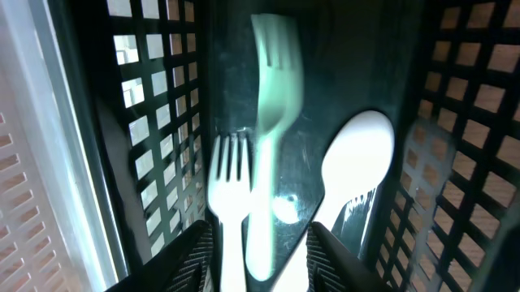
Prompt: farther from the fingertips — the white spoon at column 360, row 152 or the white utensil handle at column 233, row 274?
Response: white utensil handle

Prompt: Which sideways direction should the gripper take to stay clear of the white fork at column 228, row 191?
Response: right

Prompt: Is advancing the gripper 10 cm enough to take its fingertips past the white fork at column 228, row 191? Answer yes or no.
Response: yes

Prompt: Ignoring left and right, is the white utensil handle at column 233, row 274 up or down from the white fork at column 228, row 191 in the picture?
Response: down

